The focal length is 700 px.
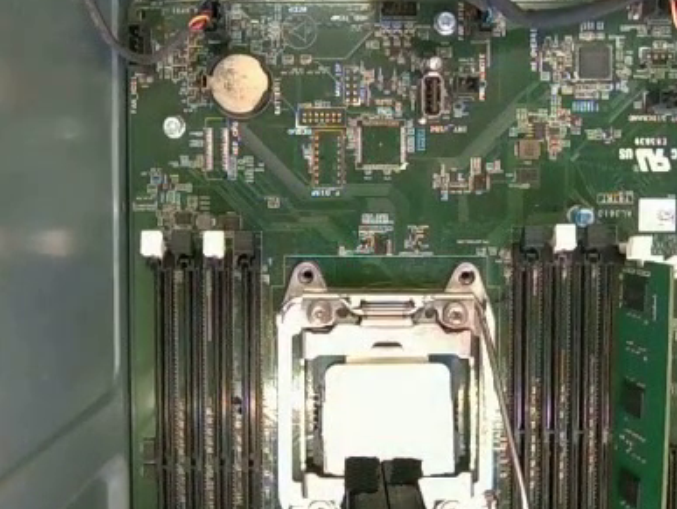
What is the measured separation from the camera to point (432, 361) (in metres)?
0.242

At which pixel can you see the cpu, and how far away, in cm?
[387, 417], 23.9 cm

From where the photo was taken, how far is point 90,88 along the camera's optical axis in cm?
21.4

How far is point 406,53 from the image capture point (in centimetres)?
23.8

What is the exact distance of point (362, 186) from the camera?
24.2 cm

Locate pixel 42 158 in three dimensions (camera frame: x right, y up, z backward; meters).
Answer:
(-0.079, 0.026, -0.184)

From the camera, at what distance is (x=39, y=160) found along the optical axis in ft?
0.596

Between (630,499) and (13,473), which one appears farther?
(630,499)

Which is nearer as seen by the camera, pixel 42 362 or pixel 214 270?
pixel 42 362

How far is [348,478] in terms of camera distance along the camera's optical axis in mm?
148

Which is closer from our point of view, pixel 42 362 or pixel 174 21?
pixel 42 362

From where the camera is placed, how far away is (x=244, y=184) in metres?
0.243

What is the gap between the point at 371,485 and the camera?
0.474 feet

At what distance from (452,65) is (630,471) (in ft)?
0.485

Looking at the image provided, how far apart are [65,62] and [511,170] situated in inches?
5.81

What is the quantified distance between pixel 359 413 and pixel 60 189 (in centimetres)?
12.1

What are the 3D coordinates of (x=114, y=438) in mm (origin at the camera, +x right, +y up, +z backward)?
(-76, -62, -239)

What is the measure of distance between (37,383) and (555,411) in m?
0.167
